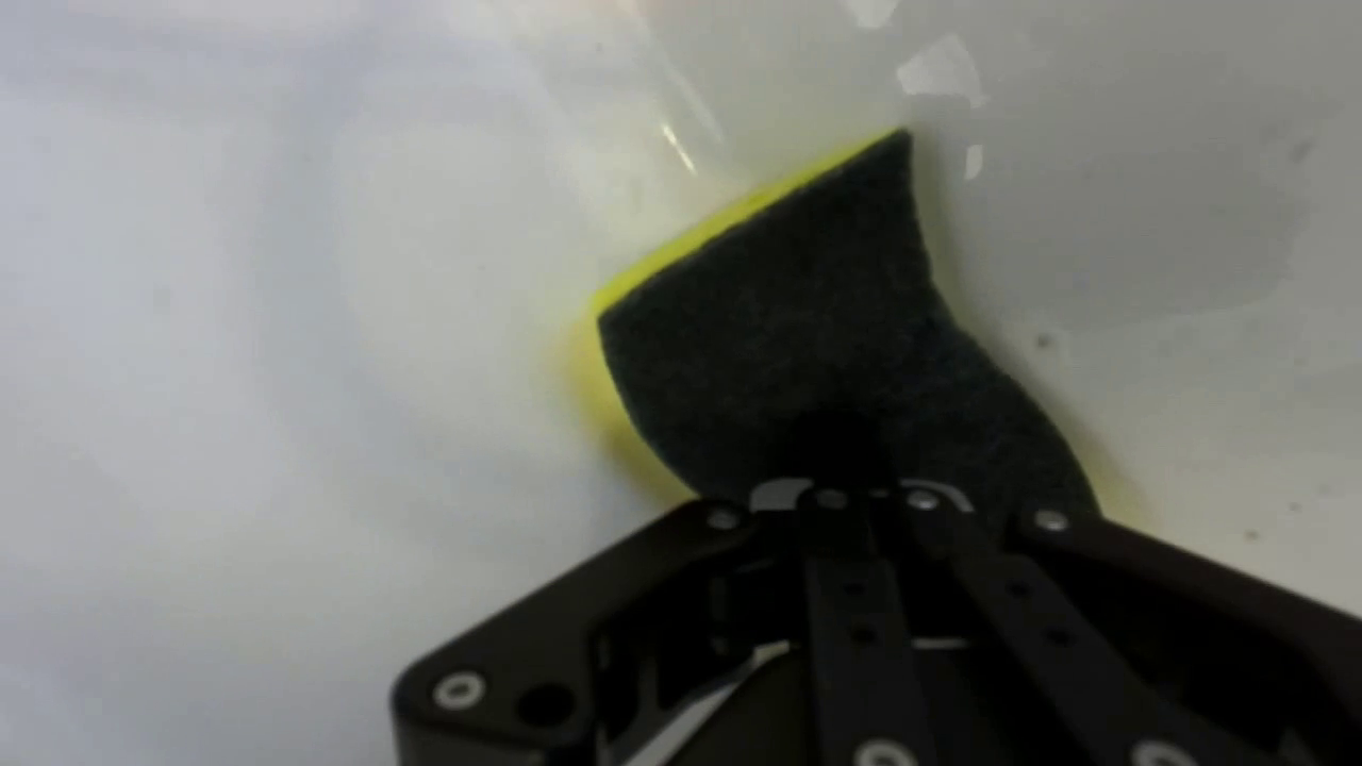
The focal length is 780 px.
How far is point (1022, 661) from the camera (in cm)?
8.5
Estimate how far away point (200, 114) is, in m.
0.171
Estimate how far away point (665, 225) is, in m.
0.175
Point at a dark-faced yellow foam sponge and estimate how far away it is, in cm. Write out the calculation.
Pixel: (796, 365)
Edge pixels: (682, 479), (964, 333)
Span in the image = sqrt((964 - 682)**2 + (479 - 333)**2) = 318 px
Real span ~ 6.9 cm
Depth = focal length * real span / span in the image = 780 * 6.9 / 318 = 16.9 cm
